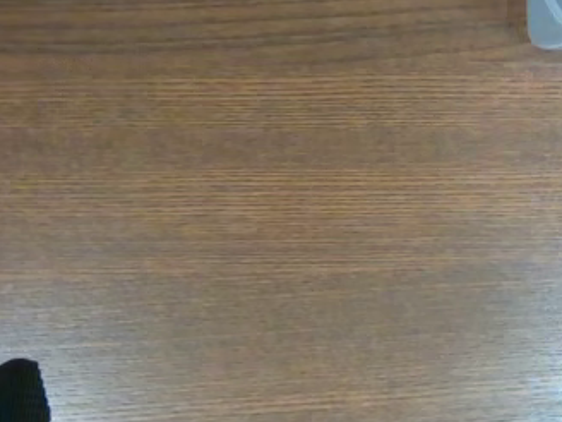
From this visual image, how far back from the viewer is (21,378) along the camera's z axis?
92 millimetres

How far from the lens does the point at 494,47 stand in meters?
0.262

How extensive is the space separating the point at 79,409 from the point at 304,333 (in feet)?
0.390

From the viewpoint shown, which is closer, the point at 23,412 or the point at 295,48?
the point at 23,412

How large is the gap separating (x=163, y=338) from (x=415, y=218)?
0.454 ft

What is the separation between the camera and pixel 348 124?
0.268 m

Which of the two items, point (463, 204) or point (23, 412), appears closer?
point (23, 412)

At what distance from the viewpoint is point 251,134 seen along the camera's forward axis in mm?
270

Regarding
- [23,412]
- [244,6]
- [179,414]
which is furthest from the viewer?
[179,414]

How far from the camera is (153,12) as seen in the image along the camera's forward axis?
0.871ft

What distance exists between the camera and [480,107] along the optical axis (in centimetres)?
26.6

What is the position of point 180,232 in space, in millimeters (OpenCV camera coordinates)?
(-48, 10, 276)

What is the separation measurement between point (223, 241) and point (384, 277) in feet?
0.268

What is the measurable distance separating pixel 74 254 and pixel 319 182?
125 millimetres

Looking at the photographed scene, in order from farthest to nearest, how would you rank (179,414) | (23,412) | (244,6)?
(179,414)
(244,6)
(23,412)

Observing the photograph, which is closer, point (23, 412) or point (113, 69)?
point (23, 412)

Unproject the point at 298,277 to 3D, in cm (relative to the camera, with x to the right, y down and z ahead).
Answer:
(0.9, 3.2, 27.7)

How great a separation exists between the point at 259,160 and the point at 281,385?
0.113 meters

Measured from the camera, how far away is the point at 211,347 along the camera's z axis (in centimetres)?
28.2

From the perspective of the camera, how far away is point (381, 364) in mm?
281

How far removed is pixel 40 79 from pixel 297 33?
0.125 meters

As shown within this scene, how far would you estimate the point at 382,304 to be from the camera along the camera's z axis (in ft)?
0.911

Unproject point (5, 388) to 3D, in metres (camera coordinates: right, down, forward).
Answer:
(-0.041, 0.027, 0.087)
